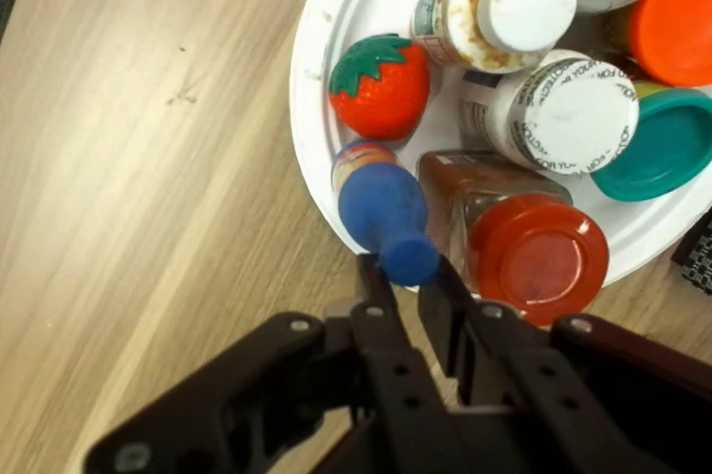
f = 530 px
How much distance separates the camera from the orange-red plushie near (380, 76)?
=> 8.5 in
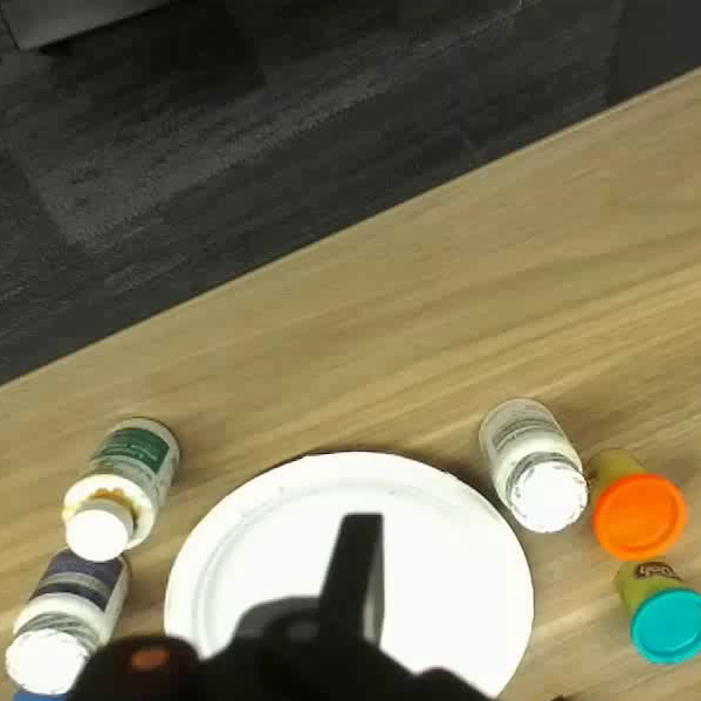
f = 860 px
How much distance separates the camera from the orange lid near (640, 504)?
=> 18.6 in
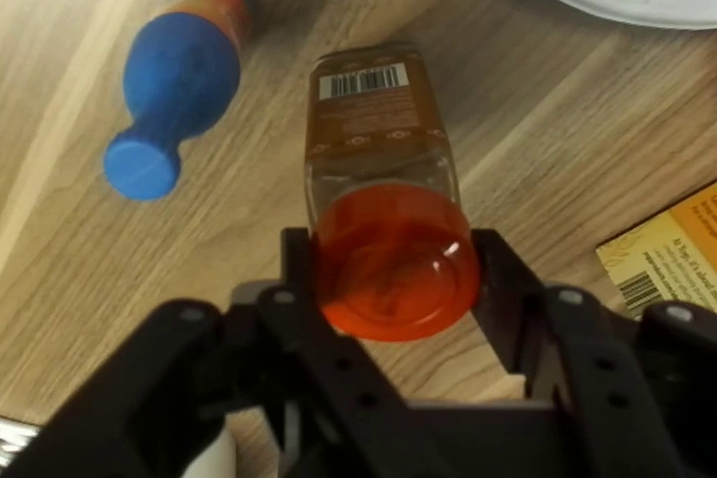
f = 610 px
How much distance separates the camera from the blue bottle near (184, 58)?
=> 6.3 in
